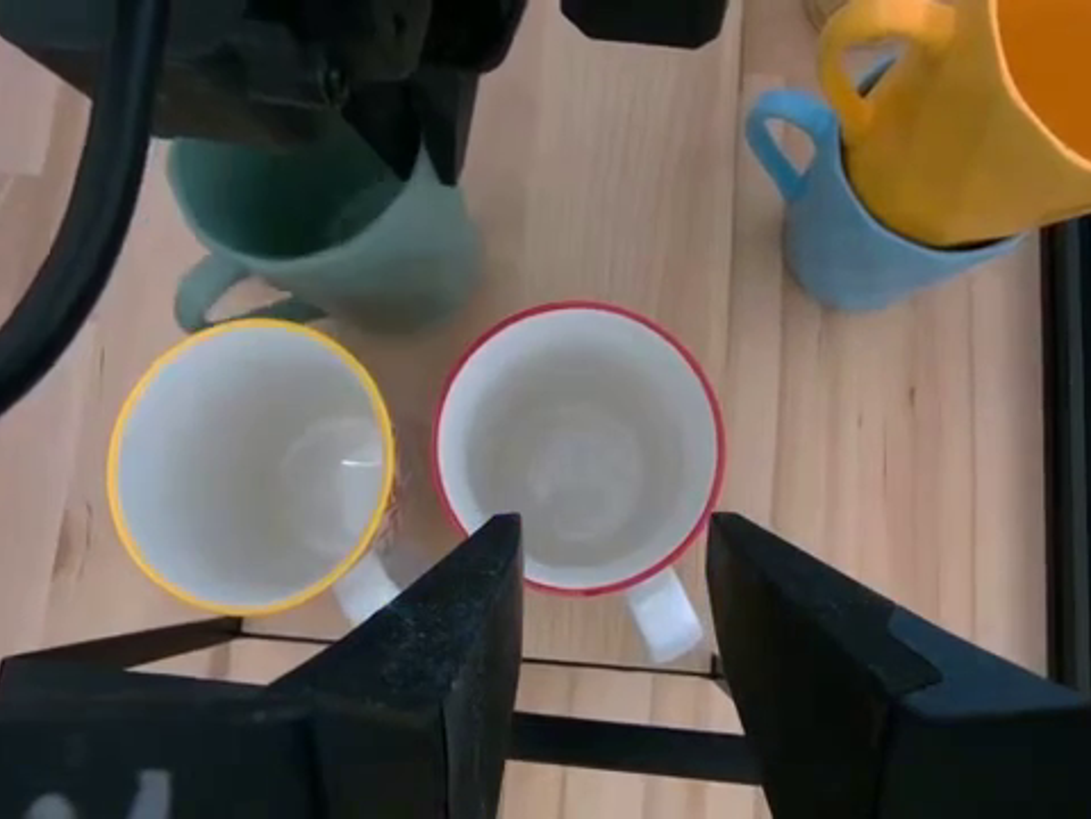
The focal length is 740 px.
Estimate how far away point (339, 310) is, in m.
0.289
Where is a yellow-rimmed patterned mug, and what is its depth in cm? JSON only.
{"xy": [253, 465], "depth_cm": 27.5}
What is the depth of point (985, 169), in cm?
22.6
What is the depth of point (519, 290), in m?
0.333
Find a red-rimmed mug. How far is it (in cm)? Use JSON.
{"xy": [578, 465], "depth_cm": 32.0}
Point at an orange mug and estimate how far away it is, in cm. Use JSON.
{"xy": [1062, 92], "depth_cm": 25.9}
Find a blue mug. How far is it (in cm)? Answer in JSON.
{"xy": [858, 217], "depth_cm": 28.3}
